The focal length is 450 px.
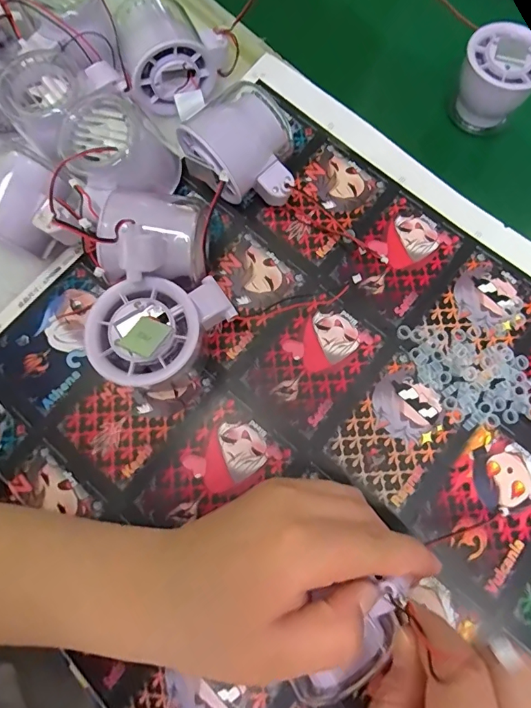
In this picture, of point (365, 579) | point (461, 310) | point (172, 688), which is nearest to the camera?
point (365, 579)

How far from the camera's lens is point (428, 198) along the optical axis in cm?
30.9

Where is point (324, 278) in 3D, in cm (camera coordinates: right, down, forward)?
(4.2, -5.3, 30.3)

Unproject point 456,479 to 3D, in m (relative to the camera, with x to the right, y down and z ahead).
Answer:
(0.116, 0.074, 0.273)

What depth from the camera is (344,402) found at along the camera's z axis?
0.939 feet

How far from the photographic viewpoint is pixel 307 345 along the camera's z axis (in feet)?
0.97

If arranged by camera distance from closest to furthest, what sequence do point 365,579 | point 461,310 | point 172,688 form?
point 365,579
point 172,688
point 461,310

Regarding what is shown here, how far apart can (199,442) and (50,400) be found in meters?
0.10

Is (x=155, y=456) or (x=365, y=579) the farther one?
(x=155, y=456)

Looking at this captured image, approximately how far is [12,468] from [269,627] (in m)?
0.18

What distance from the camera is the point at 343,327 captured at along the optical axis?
0.29 meters

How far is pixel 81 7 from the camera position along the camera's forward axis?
29.8cm

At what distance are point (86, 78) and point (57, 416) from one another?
223mm

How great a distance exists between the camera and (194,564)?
0.693 feet

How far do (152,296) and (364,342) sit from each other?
0.445ft

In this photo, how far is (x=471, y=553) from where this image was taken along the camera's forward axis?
26.3 centimetres

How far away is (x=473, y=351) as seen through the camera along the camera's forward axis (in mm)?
284

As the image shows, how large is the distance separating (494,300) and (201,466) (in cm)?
21.8

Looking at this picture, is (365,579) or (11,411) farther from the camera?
(11,411)

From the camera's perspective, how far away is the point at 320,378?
11.41 inches

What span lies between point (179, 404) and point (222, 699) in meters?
0.15

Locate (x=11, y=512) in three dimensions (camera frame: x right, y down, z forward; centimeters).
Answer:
(-13.3, 8.2, 26.2)

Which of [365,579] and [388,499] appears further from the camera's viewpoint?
[388,499]
